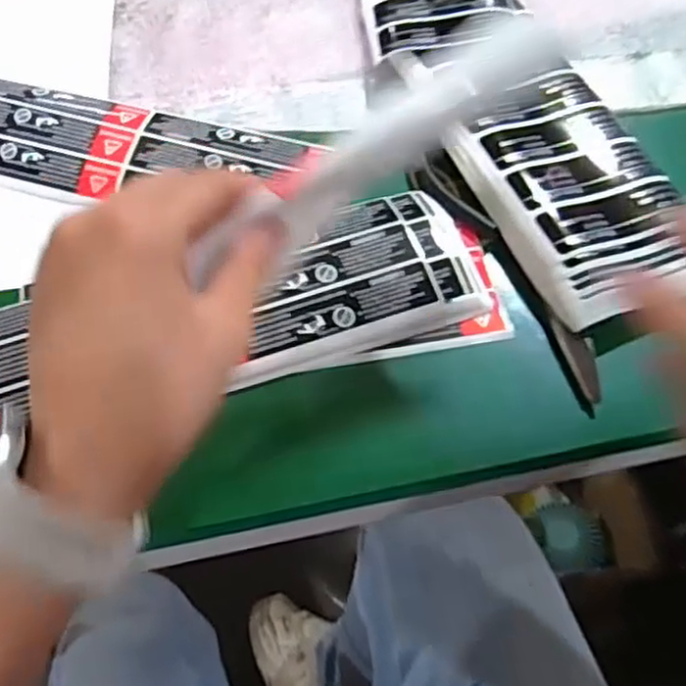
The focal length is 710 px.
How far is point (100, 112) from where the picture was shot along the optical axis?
0.396 meters

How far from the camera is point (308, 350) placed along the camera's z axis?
342 mm

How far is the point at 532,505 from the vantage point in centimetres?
112.6

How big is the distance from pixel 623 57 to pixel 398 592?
1.290 ft

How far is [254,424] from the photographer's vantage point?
385 millimetres

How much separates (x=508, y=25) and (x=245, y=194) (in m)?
0.257

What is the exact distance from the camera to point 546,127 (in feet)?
1.284

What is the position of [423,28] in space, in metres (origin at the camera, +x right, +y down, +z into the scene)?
(0.048, -0.195, 0.418)

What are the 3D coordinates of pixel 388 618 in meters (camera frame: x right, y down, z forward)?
(0.026, 0.189, 0.556)

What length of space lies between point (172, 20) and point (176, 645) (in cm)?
46.9

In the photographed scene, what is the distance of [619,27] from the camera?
1.479 ft

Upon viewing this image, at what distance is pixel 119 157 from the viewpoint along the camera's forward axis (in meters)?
0.386

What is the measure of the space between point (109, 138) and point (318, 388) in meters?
0.188

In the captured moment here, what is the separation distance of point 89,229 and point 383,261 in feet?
0.590

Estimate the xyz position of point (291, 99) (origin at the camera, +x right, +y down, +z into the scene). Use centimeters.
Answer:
(-3.3, -15.4, 42.1)

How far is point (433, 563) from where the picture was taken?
0.548 meters

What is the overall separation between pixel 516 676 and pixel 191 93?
1.371 ft

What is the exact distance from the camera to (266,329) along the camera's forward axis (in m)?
0.340
